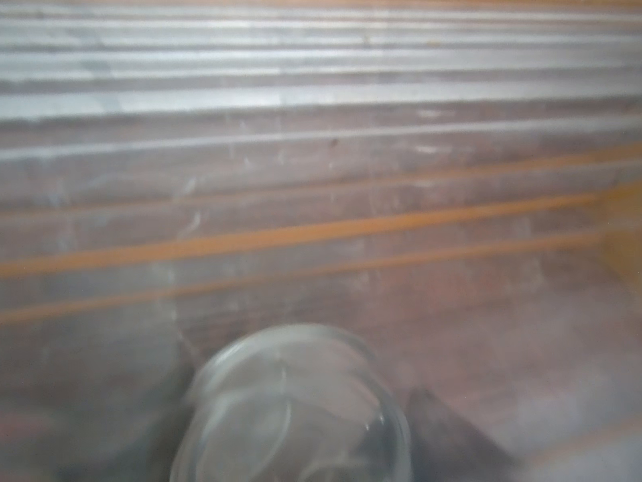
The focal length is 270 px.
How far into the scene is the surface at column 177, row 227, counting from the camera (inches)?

Its depth is about 7.6 inches.

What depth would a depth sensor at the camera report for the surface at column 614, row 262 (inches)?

Close to 9.5 inches.

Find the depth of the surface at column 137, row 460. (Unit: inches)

It's 2.5 inches away.

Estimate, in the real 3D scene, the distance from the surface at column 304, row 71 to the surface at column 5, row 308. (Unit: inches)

Roughly 12.6 inches.

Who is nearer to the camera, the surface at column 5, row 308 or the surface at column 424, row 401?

Closer: the surface at column 424, row 401

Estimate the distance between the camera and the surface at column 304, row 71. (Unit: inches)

The surface at column 304, row 71 sits about 12.0 inches away.

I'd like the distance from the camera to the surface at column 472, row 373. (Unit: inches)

Approximately 7.3 inches.

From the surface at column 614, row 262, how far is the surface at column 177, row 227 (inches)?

approx 13.8 inches

